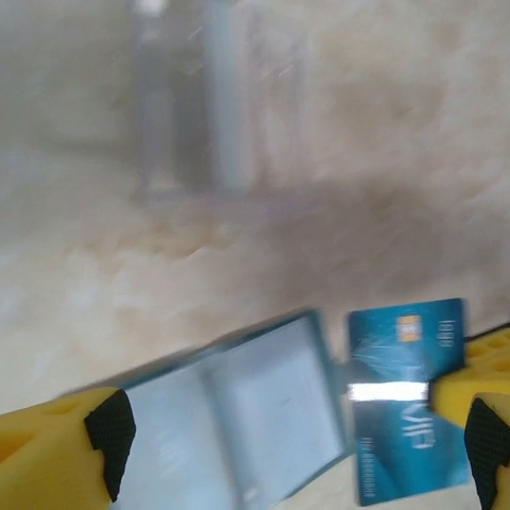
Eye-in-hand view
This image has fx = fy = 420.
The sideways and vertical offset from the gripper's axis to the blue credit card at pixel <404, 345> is 4.4 cm to the right and 3.7 cm down.
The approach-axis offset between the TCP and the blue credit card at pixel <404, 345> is 7.1 cm.
